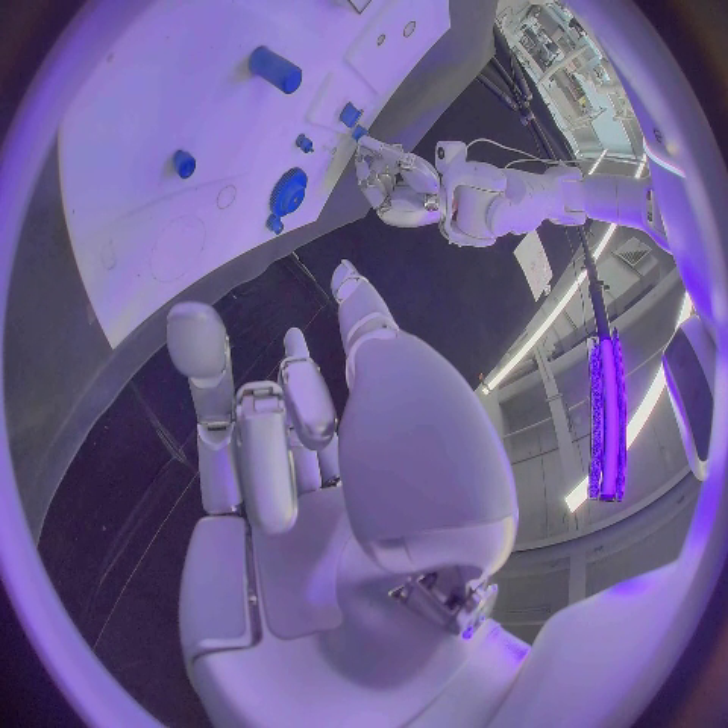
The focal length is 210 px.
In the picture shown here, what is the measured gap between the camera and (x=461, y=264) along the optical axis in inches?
36.82

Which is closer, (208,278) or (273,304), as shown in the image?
(208,278)

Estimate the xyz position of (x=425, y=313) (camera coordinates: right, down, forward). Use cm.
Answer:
(35.5, -21.1, 101.5)

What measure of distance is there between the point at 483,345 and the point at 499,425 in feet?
6.042

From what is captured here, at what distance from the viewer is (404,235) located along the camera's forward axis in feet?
3.024

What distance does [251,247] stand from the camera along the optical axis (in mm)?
259

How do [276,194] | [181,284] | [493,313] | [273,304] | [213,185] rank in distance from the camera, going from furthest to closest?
[493,313] → [273,304] → [276,194] → [181,284] → [213,185]

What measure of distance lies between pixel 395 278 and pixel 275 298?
58.0 centimetres

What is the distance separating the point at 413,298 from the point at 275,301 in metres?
0.664

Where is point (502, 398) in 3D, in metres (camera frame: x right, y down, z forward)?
(1.938, 0.368, 2.298)

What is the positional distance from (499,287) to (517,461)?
2406mm

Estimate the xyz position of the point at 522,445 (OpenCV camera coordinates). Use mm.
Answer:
(2277, 901, 2181)

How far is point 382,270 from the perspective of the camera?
3.214 ft

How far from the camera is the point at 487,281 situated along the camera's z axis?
941 mm

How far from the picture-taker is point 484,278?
93.9 cm

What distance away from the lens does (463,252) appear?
2.988ft

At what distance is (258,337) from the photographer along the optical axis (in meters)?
0.727

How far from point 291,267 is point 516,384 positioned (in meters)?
2.869

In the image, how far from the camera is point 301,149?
189 mm

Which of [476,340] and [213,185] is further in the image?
[476,340]

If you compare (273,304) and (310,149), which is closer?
(310,149)

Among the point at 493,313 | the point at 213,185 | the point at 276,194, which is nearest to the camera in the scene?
the point at 213,185

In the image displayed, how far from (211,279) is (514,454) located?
329.1 cm
